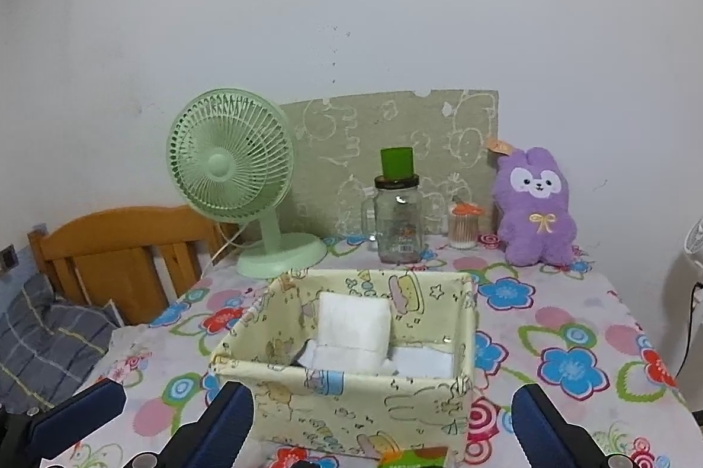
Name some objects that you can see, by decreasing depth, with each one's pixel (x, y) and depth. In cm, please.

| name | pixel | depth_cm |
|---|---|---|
| toothpick container | [464, 217] | 61.0 |
| glass jar with handle | [392, 216] | 56.6 |
| purple plush toy | [530, 191] | 55.0 |
| green desk fan | [230, 154] | 46.2 |
| white folded towel | [353, 332] | 34.6 |
| cartoon booklet | [321, 411] | 25.6 |

